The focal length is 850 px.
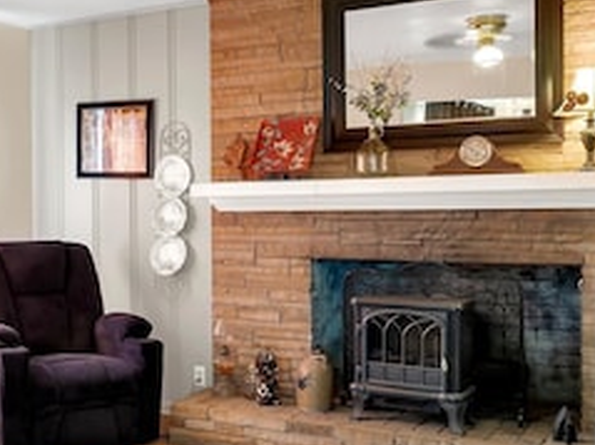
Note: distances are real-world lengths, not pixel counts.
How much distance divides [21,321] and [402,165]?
2.23 meters

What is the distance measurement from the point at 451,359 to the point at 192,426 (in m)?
1.37

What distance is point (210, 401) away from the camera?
15.4 feet

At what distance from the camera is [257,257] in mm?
4874

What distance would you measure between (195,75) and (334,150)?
1.02m

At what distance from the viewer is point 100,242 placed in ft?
17.7

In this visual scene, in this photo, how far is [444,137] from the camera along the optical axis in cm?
451

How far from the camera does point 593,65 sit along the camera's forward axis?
4235 mm

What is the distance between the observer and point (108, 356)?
457 cm

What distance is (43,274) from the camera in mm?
4701

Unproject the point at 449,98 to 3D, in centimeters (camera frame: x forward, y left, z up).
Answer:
(450, -72, 62)

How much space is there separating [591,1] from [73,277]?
2.98 m

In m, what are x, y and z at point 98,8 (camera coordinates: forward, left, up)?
(5.11, 1.23, 1.32)

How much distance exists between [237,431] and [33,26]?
9.86 ft

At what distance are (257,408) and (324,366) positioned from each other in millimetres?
430

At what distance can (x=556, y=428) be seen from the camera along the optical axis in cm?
414

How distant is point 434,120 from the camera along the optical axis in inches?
178

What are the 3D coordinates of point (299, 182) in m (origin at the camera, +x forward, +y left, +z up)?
(4.50, 0.01, 0.20)
